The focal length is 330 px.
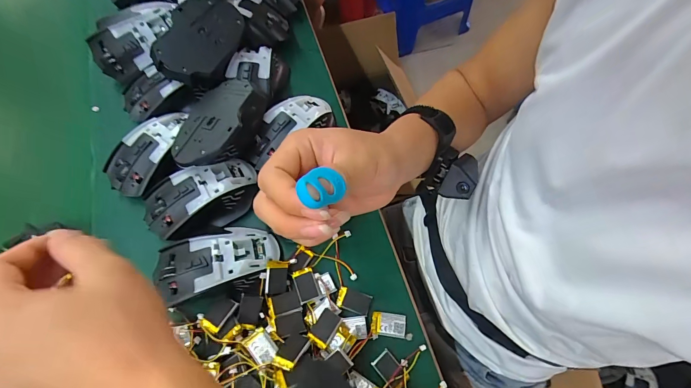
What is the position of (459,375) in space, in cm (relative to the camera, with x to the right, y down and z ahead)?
(14.7, 23.4, 42.8)

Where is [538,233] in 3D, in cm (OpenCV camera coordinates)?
(17.4, 3.6, 30.0)

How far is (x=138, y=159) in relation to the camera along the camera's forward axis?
1.141 feet

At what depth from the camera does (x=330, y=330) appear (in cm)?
29.8

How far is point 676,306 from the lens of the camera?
19.3 cm

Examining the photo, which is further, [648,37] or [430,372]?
[430,372]

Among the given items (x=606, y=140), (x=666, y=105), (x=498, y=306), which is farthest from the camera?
(x=498, y=306)

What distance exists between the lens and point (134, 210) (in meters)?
0.381

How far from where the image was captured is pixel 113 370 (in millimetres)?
154

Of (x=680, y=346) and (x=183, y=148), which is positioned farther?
(x=183, y=148)

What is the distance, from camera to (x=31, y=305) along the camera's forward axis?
0.157 meters

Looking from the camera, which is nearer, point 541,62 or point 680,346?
point 680,346

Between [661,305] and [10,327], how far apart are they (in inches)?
13.66

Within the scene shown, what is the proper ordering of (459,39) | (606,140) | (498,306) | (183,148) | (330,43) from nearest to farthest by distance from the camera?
(606,140), (183,148), (498,306), (330,43), (459,39)

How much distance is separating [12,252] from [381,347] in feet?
0.906

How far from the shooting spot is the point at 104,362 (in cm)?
15.4

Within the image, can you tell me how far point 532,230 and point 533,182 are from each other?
0.048m

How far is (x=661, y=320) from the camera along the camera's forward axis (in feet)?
0.658

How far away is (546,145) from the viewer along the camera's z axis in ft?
0.844

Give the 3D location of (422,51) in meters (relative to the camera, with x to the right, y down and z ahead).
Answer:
(0.353, -0.650, 1.514)

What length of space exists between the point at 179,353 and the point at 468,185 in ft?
0.828

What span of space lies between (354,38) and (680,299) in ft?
3.301

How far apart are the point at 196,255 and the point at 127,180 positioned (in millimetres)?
124
